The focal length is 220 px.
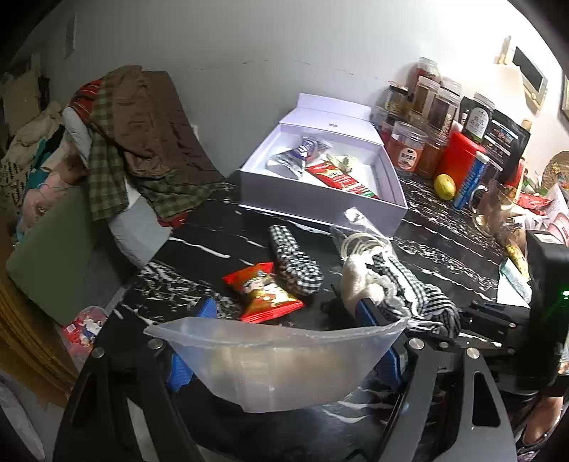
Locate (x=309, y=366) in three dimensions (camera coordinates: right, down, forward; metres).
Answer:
(0.009, 0.042, 0.064)

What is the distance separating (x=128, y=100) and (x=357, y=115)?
712 millimetres

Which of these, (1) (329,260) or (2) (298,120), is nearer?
(1) (329,260)

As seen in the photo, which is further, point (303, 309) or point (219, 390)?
point (303, 309)

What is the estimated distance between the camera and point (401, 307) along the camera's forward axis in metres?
0.14

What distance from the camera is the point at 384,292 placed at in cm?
15.1

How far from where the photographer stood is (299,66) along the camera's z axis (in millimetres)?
518

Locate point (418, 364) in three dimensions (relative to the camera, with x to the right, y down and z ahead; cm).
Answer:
(4.8, 4.4, 5.7)

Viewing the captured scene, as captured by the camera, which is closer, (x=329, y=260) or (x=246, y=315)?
(x=246, y=315)

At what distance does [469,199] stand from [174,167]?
0.90 metres

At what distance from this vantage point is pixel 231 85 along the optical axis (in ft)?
2.05

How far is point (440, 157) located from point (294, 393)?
1.860ft

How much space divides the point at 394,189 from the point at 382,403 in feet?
0.95

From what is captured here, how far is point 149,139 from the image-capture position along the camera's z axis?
570mm

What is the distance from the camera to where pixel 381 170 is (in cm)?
37.7

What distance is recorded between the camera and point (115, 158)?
475mm

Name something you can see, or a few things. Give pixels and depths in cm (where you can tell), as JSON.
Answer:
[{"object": "clear plastic bag", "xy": [277, 363]}, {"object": "red snack packet", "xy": [265, 291], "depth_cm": 18.2}, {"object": "lemon", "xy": [445, 187], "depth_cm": 36.5}, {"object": "open white box", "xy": [388, 178], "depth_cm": 33.6}]

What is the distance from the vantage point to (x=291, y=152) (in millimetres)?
352
